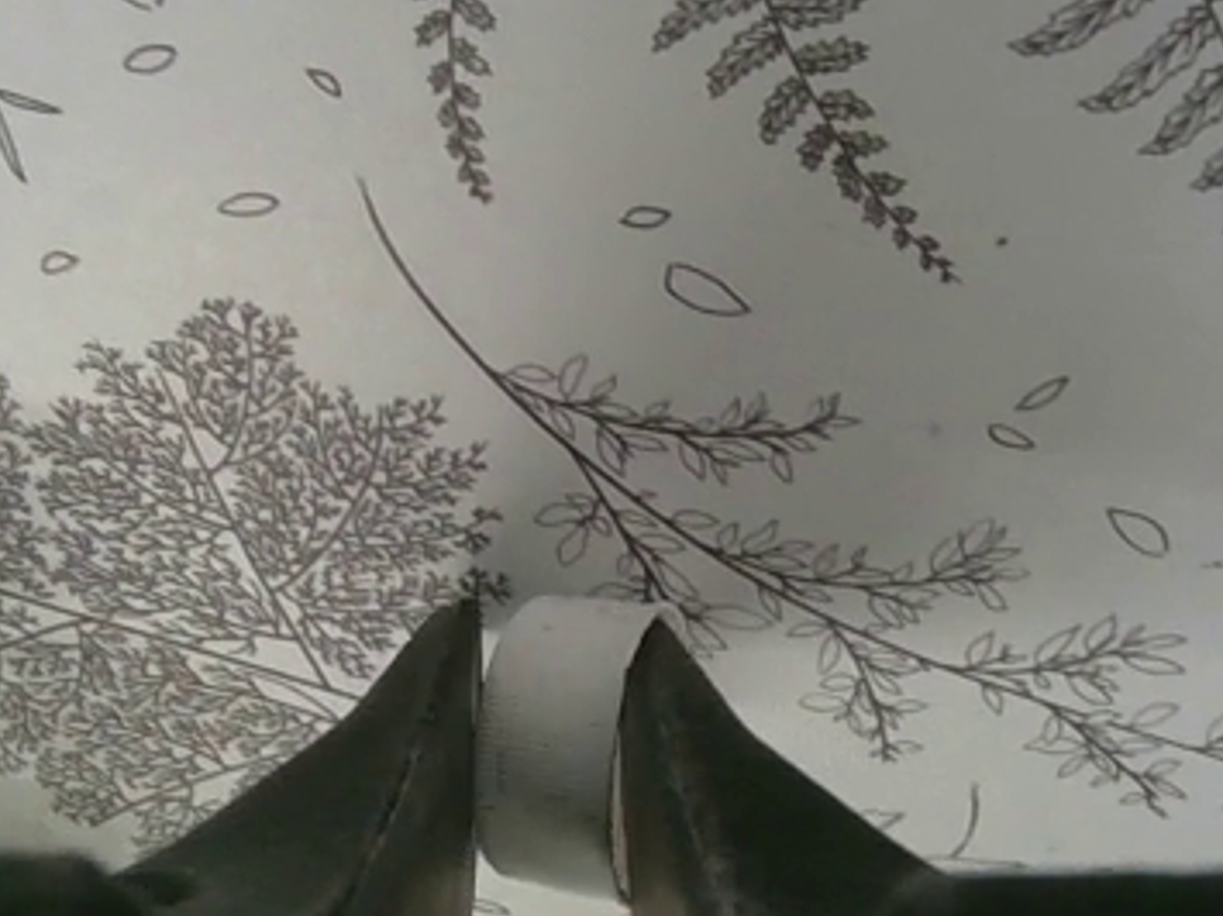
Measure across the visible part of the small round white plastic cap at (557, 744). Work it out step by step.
Physical size ≈ 3.0 cm
Endpoints: (541, 882), (575, 598)
Size in pixels = √((575 - 541)² + (882 - 598)²) = 286 px
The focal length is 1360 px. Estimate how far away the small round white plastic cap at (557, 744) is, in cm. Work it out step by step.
Depth = focal length · physical size / size in pixels = 1360 · 3.0 / 286 = 14.3 cm
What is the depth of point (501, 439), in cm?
14.0
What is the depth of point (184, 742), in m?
0.171
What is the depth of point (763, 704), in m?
0.156
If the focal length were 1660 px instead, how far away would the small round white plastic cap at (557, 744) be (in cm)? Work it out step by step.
Depth = focal length · physical size / size in pixels = 1660 · 3.0 / 286 = 17.4 cm
